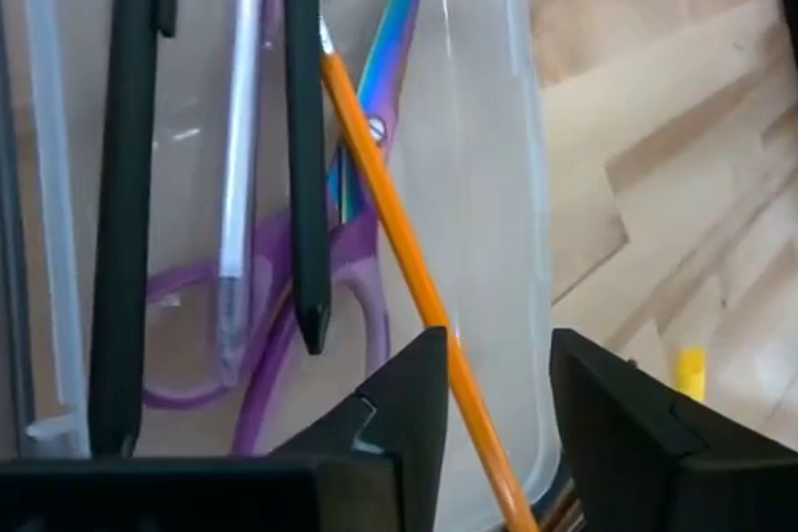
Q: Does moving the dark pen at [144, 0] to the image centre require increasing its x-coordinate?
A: yes
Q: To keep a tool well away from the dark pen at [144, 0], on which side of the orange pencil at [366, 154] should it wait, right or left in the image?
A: right
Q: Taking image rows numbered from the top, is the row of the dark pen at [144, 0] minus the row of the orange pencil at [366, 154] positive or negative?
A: negative
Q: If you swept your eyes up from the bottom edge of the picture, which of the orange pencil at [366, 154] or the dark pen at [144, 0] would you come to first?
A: the orange pencil
